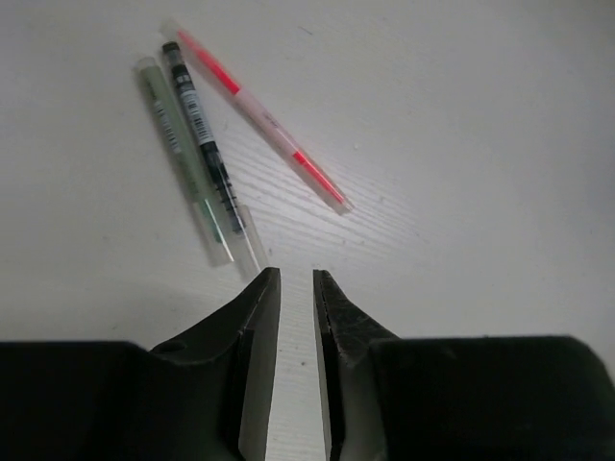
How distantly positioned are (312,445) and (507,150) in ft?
0.91

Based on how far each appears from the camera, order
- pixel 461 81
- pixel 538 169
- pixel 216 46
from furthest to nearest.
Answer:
pixel 538 169 → pixel 461 81 → pixel 216 46

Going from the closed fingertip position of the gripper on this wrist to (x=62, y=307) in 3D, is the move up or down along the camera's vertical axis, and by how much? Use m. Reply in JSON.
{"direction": "down", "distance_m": 0.019}

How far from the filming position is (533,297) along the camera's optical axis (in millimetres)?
326

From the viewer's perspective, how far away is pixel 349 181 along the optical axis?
0.830ft

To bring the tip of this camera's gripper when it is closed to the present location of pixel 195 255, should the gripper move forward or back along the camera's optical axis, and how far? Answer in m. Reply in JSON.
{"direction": "forward", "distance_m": 0.060}

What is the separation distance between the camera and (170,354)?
2.73 inches

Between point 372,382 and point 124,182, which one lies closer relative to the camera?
point 372,382

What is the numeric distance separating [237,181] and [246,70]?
0.223 feet

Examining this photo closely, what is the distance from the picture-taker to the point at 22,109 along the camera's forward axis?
0.18 meters

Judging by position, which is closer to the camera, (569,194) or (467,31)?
(467,31)

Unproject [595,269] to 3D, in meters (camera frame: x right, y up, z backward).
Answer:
(0.280, -0.033, -0.365)

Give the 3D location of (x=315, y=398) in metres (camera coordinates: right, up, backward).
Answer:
(0.003, -0.102, -0.237)

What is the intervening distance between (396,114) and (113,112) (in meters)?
0.18

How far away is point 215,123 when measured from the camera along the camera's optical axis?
218mm

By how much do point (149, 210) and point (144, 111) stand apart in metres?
0.05

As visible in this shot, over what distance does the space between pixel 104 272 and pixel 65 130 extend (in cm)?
7.4

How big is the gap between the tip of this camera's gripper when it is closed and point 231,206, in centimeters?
8.2

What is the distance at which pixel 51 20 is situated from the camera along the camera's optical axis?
186mm

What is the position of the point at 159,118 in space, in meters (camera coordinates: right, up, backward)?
(-0.082, 0.064, -0.203)

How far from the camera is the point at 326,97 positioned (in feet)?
0.81

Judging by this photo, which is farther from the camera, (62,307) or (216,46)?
(216,46)

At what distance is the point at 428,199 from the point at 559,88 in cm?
20.1

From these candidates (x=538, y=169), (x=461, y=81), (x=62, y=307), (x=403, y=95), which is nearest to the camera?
(x=62, y=307)

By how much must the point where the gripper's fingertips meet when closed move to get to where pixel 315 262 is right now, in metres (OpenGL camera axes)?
(0.009, -0.001, -0.091)

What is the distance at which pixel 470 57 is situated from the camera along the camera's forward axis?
0.31 m

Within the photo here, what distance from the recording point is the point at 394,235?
0.27 metres
